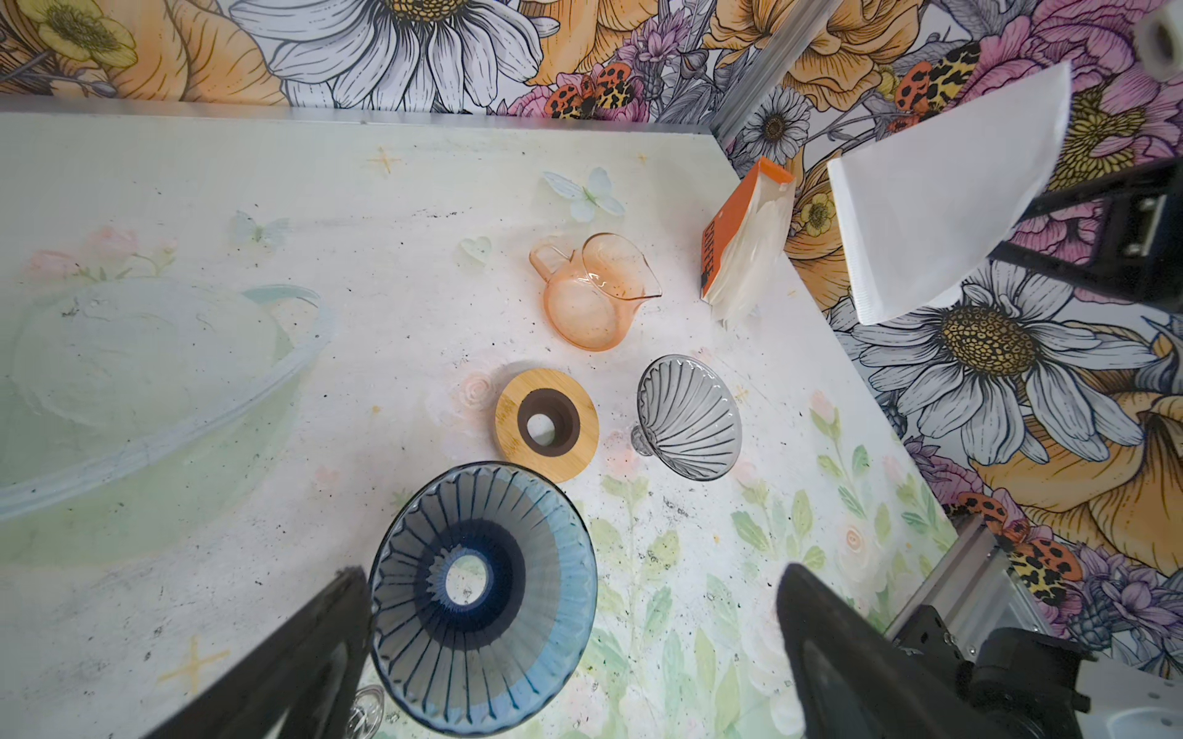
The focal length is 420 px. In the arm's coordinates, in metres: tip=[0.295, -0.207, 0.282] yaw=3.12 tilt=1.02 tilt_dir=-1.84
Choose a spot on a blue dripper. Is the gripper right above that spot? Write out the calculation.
Blue dripper: at (512, 659)
Going straight down, the gripper lands at: (461, 601)
Offset right in the image ≈ 0.019 m
Offset up in the image ≈ -0.023 m
Image right, in the arm's axes = (cos(yaw), sin(yaw)) = (cos(3.12), sin(3.12)) = (-1.000, 0.022)
Image up, in the arm's axes = (-sin(yaw), cos(yaw)) = (-0.022, -1.000)
Move = offset right × image right + offset up × image up = 0.019 × (-1.000, 0.022) + (-0.023) × (-0.022, -1.000) = (-0.018, 0.023) m
Goal = tip + move = (0.295, -0.207) + (-0.018, 0.023) = (0.277, -0.184) m
Length of the move = √((-0.018)² + 0.023²) = 0.029 m
Lined up (within 0.02 m)? 0.029 ≥ 0.02, so no
